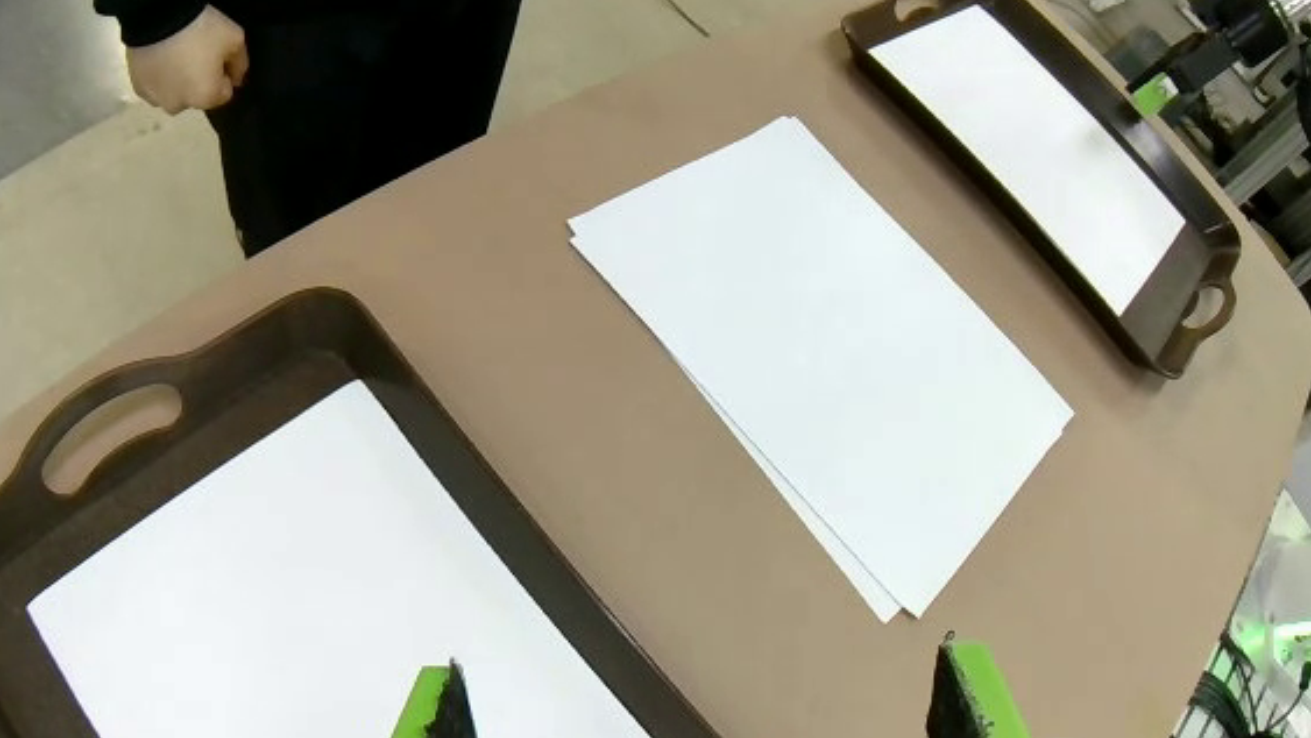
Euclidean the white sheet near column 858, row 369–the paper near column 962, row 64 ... 36.0 cm
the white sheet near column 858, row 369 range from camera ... 50.6 cm
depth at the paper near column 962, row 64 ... 67.1 cm
